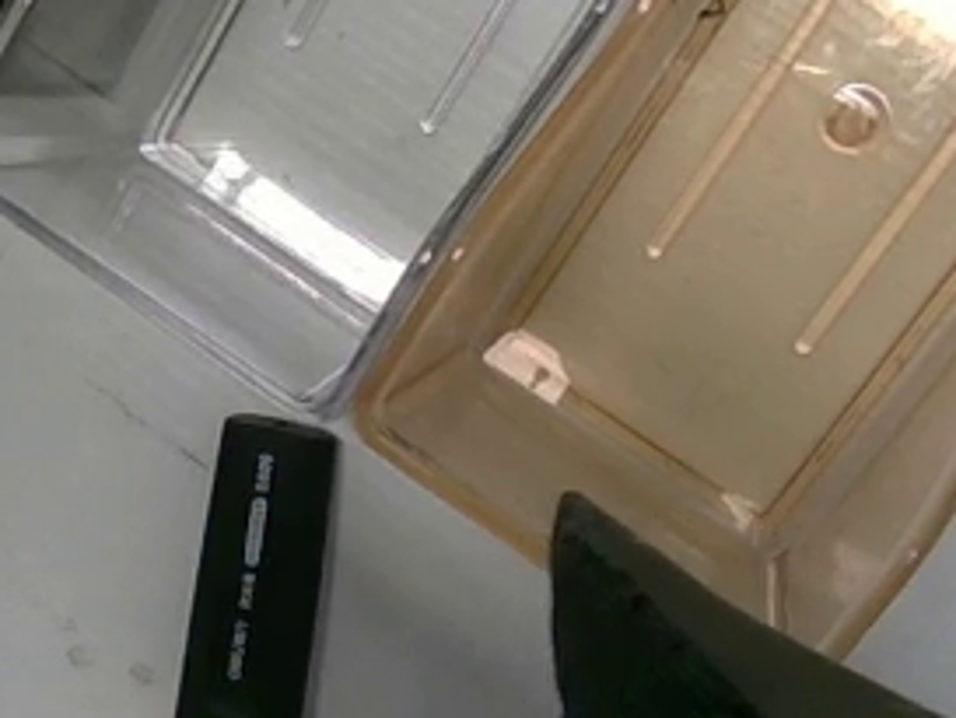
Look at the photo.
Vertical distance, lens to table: 26.6 cm.
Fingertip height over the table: 13.1 cm.
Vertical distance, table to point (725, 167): 0.0 cm.
